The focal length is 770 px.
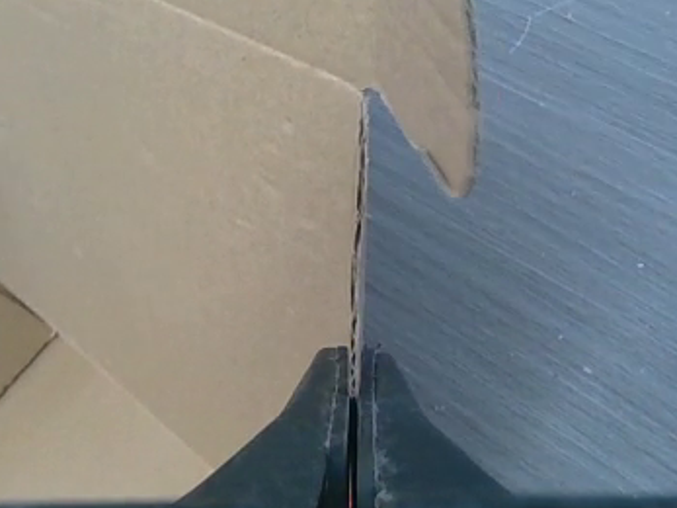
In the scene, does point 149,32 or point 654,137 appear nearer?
point 149,32

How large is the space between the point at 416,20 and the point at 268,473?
0.276ft

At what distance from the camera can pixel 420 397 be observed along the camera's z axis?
0.390 meters

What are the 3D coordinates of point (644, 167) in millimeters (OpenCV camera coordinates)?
(169, -48, 418)

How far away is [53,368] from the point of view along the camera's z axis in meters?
0.430

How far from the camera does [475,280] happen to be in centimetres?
40.9

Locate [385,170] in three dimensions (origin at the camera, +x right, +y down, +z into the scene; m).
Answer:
(0.027, -0.048, 0.445)

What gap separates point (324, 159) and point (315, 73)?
2.0 cm

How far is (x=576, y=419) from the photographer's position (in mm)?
372

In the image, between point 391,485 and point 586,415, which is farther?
point 586,415

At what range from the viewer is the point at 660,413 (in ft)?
1.201

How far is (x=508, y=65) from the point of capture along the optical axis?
45.9 cm

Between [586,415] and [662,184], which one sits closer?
[586,415]

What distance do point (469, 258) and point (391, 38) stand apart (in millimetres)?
285

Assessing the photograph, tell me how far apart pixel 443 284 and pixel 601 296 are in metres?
0.082

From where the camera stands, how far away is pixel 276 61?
169 millimetres

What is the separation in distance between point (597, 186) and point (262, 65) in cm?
29.3

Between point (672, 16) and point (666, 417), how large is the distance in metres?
0.242

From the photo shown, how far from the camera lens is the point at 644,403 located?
36.9 centimetres

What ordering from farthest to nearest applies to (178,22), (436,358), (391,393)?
(436,358) → (178,22) → (391,393)

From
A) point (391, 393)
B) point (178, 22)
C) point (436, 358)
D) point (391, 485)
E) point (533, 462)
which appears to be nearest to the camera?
point (391, 485)

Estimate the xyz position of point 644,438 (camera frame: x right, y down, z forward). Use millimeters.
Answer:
(148, 89, 363)

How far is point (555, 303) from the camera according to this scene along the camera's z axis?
0.397 m
